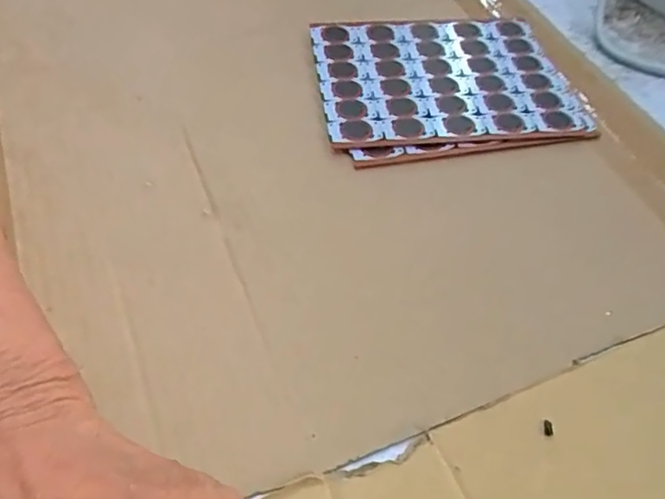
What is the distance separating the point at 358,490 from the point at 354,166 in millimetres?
167

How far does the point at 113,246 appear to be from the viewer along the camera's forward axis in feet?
0.873

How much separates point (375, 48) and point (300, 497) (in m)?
0.276

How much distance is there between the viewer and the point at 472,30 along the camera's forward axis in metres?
0.387

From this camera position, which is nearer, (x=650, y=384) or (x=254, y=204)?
(x=650, y=384)

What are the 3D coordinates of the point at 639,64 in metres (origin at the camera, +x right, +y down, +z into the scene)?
(0.217, -0.131, 0.399)

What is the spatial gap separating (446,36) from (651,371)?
9.91 inches

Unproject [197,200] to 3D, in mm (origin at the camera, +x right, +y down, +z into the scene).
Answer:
(-69, -25, 286)

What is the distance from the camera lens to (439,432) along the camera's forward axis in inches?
8.85

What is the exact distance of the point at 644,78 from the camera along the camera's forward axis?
1.278 ft

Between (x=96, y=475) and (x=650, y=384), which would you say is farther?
(x=650, y=384)

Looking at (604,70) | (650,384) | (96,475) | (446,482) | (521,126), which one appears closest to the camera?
(96,475)

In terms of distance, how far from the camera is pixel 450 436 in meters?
0.223

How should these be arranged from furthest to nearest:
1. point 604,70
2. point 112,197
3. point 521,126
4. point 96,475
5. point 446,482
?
point 604,70 → point 521,126 → point 112,197 → point 446,482 → point 96,475

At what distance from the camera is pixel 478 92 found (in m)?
0.349

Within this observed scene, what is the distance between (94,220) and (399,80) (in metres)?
0.196

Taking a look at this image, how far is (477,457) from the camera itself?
0.713ft

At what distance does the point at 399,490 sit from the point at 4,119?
0.923 feet

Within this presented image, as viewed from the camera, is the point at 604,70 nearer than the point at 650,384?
No

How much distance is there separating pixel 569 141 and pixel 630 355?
13.8 cm

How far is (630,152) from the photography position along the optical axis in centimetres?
32.1

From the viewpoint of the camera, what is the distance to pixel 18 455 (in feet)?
0.536

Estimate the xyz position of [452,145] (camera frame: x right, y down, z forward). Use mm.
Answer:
(68, -59, 319)
